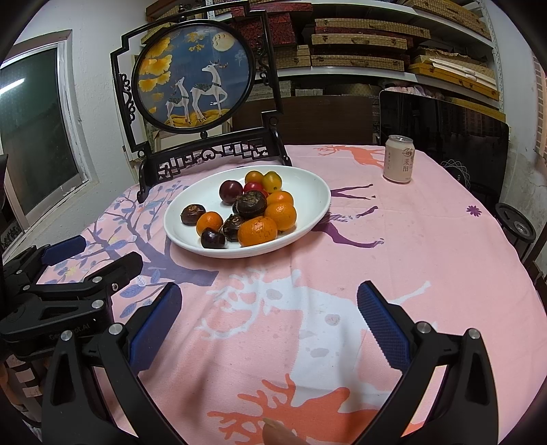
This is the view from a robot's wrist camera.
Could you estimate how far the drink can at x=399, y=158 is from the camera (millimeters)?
339 mm

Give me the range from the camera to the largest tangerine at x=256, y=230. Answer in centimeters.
22.8 cm

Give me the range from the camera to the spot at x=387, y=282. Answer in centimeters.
19.3 cm

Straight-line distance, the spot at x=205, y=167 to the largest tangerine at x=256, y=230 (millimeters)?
375 mm

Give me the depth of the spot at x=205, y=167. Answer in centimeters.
53.0 cm

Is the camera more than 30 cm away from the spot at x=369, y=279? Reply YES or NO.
NO

